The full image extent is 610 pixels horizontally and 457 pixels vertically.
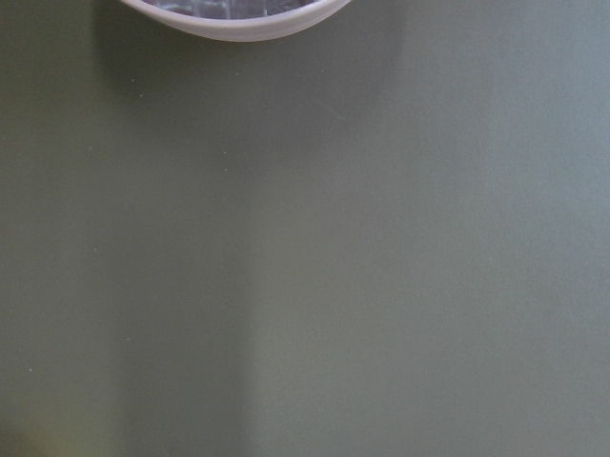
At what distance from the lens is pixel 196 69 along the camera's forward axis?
0.293 metres

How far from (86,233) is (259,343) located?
140mm

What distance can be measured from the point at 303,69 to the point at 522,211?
0.578ft

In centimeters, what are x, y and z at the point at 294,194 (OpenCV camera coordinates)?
(-0.8, -2.2, 29.8)

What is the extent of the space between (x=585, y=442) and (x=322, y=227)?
0.784 feet

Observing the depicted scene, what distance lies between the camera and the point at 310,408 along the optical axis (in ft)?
1.004

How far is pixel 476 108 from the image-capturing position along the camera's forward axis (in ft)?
0.966

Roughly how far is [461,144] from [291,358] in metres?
0.186

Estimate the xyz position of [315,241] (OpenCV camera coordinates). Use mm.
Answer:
(6, 10, 300)

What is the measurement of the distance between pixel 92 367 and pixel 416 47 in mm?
309

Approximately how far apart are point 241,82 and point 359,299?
0.547 feet

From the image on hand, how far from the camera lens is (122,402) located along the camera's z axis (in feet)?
1.003

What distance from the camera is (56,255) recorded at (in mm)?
300

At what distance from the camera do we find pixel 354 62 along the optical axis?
29.3cm

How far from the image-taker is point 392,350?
0.996 ft

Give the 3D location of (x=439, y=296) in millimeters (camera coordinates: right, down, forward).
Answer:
(91, 48, 302)

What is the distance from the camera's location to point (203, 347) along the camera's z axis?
0.996 feet

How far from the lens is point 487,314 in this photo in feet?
0.991
